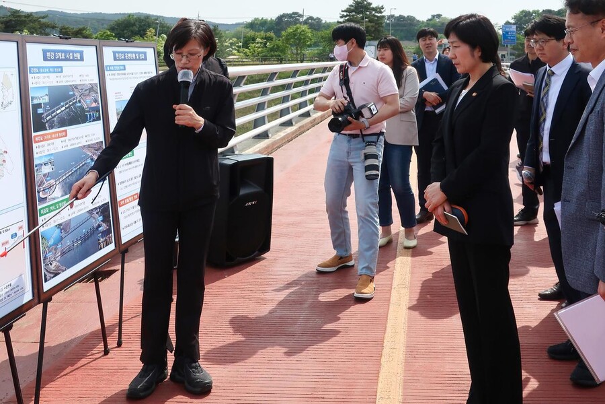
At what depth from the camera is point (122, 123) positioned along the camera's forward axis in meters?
3.76

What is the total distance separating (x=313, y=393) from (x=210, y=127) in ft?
4.95

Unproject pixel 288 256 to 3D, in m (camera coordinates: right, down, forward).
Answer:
(-0.13, 0.50, 6.56)

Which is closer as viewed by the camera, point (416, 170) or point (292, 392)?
point (292, 392)

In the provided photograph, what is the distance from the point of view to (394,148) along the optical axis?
6.77 meters

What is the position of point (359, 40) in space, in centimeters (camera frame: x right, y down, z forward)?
(43, -123, 550)

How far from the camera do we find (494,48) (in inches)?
125

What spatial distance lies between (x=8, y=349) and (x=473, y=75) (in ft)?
8.15

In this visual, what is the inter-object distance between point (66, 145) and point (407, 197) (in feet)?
11.9

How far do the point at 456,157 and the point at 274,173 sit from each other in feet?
25.3

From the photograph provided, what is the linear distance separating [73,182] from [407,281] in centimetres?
288

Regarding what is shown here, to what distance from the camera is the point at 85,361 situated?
14.0 ft

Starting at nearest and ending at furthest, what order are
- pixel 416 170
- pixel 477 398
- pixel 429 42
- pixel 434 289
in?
1. pixel 477 398
2. pixel 434 289
3. pixel 429 42
4. pixel 416 170

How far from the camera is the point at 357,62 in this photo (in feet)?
18.0

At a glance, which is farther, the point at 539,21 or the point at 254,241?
the point at 254,241

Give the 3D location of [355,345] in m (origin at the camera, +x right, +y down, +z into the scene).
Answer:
(0.33, 0.90, 4.50)

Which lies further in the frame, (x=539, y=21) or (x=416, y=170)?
(x=416, y=170)

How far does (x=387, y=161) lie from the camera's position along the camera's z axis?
22.5 ft

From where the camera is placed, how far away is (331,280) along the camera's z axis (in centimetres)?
586

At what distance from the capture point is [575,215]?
3.01 metres

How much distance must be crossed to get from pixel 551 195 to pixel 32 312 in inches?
141

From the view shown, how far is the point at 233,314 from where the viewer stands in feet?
16.7

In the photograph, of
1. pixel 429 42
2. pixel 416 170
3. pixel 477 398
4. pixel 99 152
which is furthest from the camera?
pixel 416 170
